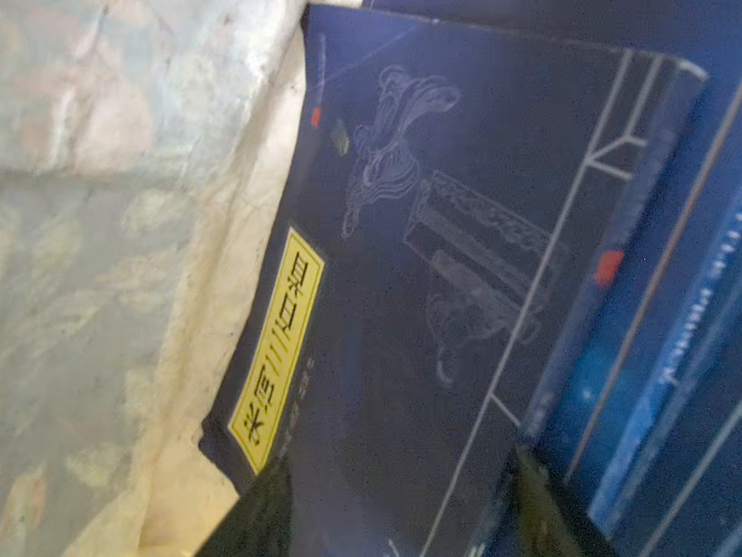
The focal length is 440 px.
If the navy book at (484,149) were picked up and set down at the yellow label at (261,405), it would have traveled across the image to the left.
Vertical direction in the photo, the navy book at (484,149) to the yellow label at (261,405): down.
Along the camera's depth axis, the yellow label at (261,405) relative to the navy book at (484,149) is farther.
